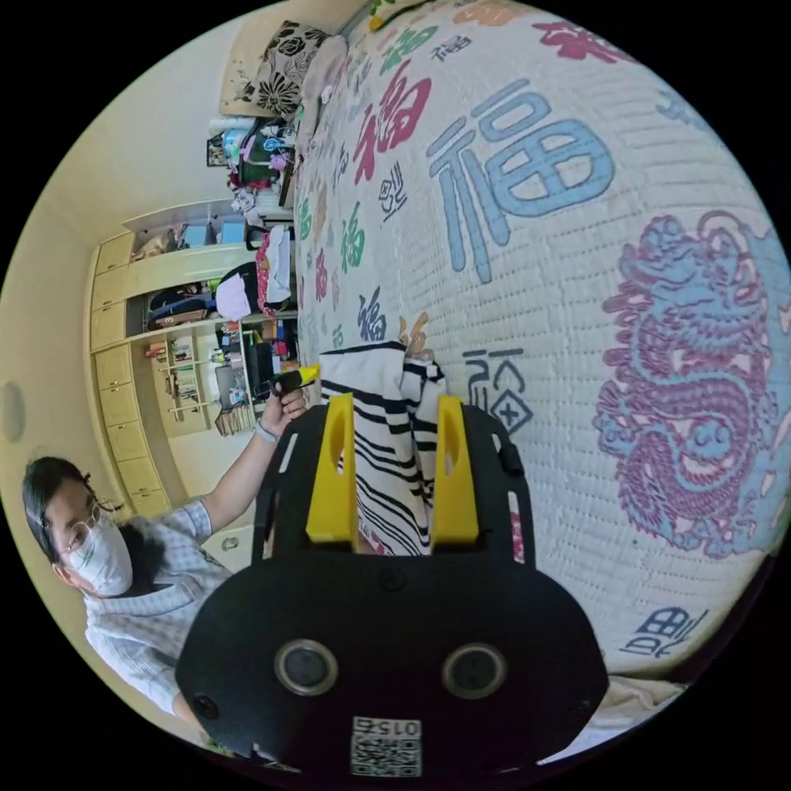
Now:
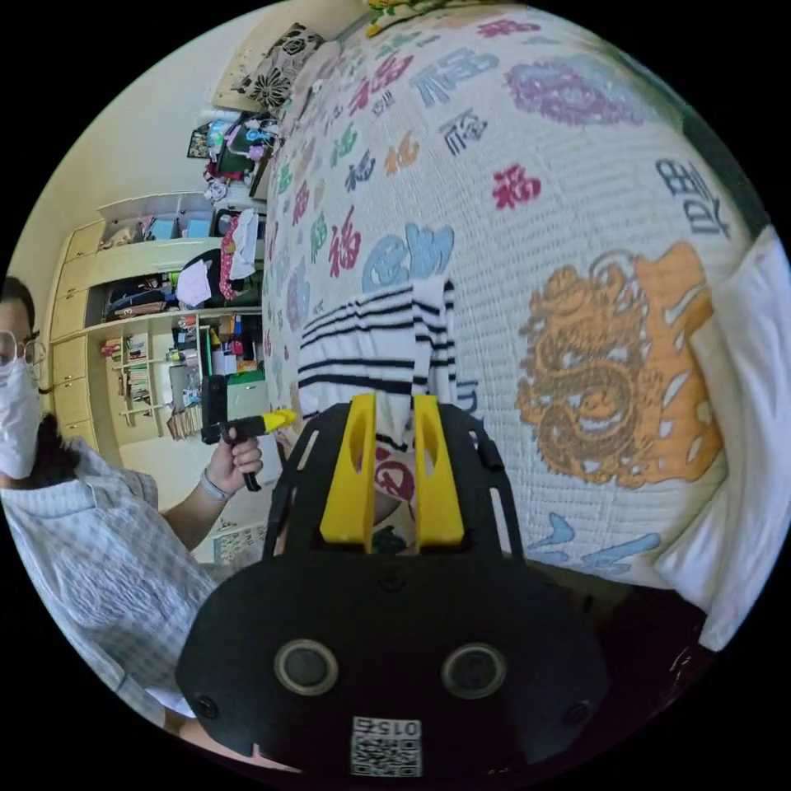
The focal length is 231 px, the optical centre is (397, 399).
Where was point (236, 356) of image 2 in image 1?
[280, 356]
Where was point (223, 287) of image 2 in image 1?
[262, 305]
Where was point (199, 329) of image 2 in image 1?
[242, 333]
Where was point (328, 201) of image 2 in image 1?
[343, 318]
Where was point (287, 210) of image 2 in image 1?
[310, 270]
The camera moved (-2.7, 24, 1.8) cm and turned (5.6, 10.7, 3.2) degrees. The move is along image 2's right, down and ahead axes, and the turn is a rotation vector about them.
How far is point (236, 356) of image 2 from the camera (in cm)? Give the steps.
Same point in image 1: (280, 356)
Lens distortion: too large to triangulate
Estimated depth ≈ 177.1 cm
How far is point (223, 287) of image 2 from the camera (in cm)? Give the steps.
Same point in image 1: (262, 305)
Lens distortion: too large to triangulate
Estimated depth ≈ 95.5 cm
